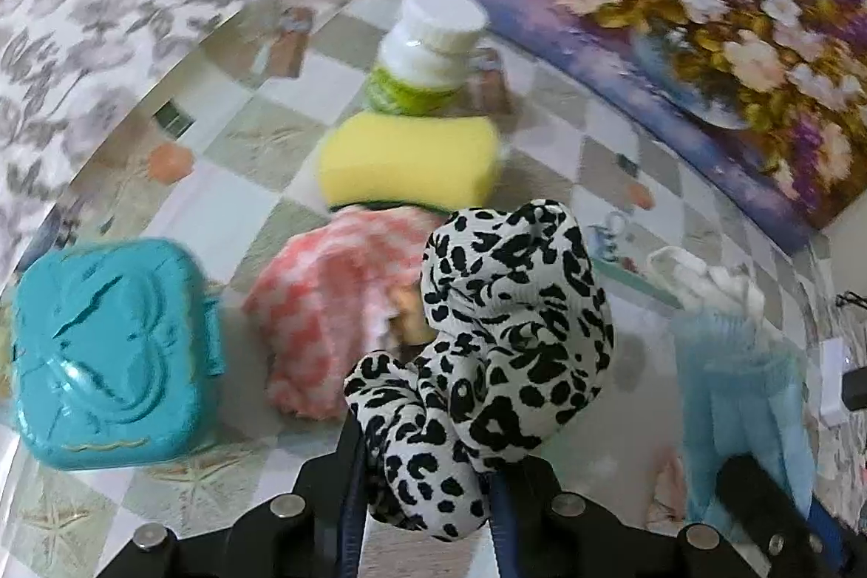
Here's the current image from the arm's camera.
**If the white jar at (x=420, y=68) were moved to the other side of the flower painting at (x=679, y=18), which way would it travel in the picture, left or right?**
right

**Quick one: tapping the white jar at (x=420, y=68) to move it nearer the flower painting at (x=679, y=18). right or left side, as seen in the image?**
left

